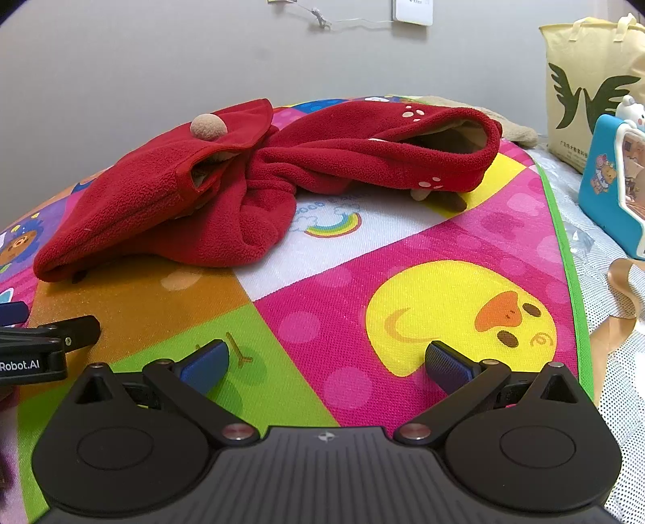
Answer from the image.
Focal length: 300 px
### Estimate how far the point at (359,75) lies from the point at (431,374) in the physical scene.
97.8 cm.

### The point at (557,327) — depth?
15.4 cm.

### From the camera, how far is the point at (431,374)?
12.9 cm.

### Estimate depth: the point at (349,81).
82.0 cm.

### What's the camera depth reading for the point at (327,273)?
20.2 cm.

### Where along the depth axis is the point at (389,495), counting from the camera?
3.9 cm.

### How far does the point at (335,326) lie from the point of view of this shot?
16.6 cm.

